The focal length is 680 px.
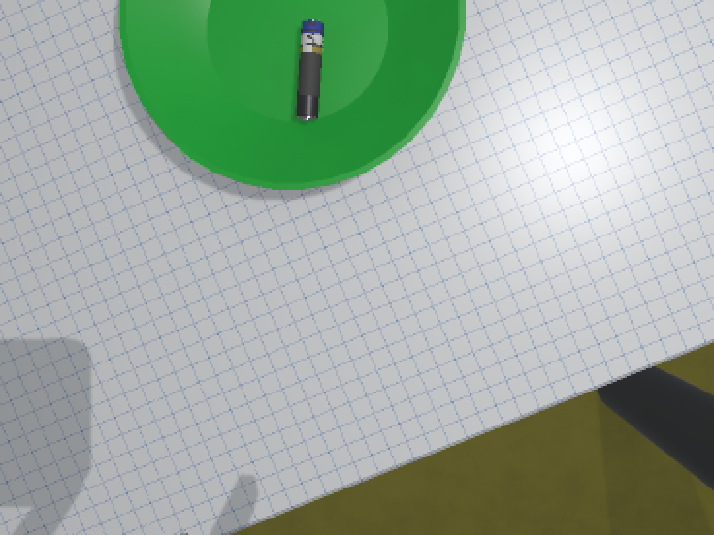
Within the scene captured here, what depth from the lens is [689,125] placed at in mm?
315

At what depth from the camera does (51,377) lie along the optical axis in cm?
33.6

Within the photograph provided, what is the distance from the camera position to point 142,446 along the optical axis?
13.20 inches

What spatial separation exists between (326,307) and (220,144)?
0.091 metres

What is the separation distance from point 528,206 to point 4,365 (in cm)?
26.7

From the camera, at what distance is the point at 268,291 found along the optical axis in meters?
0.329

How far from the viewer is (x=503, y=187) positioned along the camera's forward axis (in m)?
0.320

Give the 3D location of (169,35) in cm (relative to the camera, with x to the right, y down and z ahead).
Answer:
(-8.7, -10.8, 31.3)

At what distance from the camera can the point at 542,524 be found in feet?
3.542

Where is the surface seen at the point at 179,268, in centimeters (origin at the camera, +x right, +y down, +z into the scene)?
(-8.7, 0.0, 33.0)

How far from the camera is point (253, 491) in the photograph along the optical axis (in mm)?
333

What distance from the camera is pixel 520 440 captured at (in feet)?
3.529
